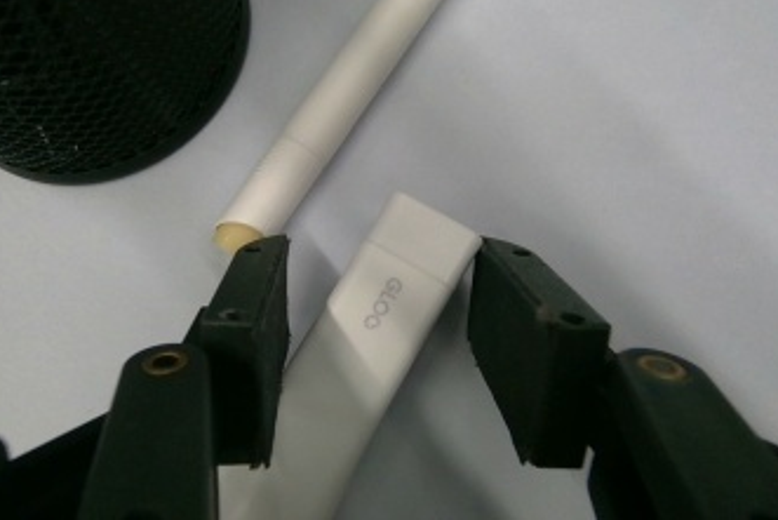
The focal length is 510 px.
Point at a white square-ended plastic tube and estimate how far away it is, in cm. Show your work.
Location: (360, 347)
Opposite edges: (300, 349), (391, 398)
Apparent size = √((391 − 300)² + (398 − 349)²) = 103 px
True size ≈ 1.8 cm
Distance from the camera = focal length × true size ÷ apparent size = 510 × 1.8 ÷ 103 = 8.9 cm
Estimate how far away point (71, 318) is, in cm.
11.8
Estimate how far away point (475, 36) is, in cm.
12.5
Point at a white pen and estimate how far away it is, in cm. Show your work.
Location: (292, 165)
Opposite edges: (318, 82), (361, 112)
Apparent size = √((361 − 318)² + (112 − 82)²) = 52 px
True size ≈ 1.2 cm
Distance from the camera = focal length × true size ÷ apparent size = 510 × 1.2 ÷ 52 = 11.8 cm
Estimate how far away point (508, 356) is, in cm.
7.6
